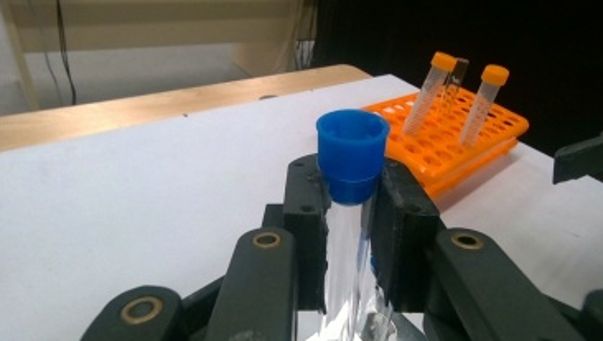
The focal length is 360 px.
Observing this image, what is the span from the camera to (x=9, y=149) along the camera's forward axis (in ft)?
1.15

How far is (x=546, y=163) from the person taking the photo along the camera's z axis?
0.47 meters

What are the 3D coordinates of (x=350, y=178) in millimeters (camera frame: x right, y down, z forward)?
(12, 2, 90)

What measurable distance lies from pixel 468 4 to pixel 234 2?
0.98m

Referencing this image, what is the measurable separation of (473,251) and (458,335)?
0.055ft

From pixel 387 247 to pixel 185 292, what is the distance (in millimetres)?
193

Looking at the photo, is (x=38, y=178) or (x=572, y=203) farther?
(x=572, y=203)

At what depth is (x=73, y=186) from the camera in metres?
0.30

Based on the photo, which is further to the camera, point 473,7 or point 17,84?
point 17,84

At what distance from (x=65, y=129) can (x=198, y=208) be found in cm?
20.6

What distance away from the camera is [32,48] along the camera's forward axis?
4.131ft

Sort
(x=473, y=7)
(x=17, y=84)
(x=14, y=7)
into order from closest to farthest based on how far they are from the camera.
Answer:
(x=473, y=7), (x=14, y=7), (x=17, y=84)

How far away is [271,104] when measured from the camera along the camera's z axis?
0.48 metres

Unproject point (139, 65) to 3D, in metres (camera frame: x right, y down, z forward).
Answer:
(-0.760, -0.494, 1.698)

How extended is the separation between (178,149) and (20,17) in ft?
4.09

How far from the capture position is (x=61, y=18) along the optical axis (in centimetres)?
125.6

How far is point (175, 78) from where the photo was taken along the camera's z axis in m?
1.94

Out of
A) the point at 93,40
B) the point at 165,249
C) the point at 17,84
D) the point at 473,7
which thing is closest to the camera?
the point at 165,249

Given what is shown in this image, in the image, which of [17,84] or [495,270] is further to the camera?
[17,84]

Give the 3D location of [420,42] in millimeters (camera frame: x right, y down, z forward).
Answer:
(414, -445, 1241)

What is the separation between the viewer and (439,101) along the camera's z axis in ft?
1.50

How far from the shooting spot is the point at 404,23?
4.187ft

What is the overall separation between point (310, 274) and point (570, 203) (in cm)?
44.7
